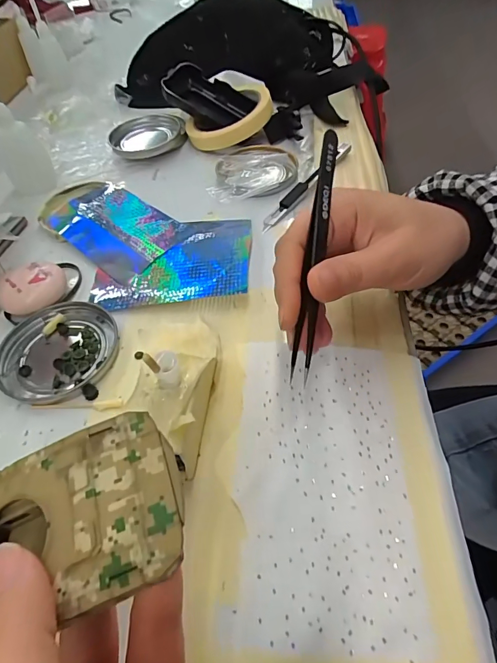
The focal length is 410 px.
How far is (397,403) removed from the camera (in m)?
0.233

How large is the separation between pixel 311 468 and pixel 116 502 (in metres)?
0.121

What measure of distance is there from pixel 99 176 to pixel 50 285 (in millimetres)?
171

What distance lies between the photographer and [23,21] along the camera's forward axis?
1.903ft

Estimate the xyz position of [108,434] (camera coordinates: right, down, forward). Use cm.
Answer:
(-4.6, 3.3, 13.2)

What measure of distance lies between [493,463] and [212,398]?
0.280m

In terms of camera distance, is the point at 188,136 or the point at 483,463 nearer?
the point at 483,463

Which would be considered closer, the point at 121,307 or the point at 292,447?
the point at 292,447

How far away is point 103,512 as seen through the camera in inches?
4.69

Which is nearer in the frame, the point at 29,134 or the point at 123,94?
the point at 29,134

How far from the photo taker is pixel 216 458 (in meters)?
0.220

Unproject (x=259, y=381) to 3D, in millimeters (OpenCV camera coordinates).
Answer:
(7, 31, 251)

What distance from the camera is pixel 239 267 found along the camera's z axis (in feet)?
0.983

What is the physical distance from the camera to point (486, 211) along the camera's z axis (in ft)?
0.775

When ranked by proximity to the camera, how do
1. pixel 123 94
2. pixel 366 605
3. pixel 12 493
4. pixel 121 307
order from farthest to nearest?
pixel 123 94 > pixel 121 307 > pixel 366 605 > pixel 12 493

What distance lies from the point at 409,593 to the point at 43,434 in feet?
0.674

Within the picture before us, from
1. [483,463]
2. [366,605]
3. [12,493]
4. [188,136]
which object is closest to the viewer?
[12,493]

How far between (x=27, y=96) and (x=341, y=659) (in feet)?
2.498

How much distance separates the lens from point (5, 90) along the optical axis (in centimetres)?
61.8

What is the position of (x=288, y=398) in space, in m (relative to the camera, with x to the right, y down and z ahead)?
(0.023, 0.039, 0.241)

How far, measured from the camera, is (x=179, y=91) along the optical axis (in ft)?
1.472

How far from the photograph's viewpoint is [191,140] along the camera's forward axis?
432 millimetres

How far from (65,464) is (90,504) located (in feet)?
0.055
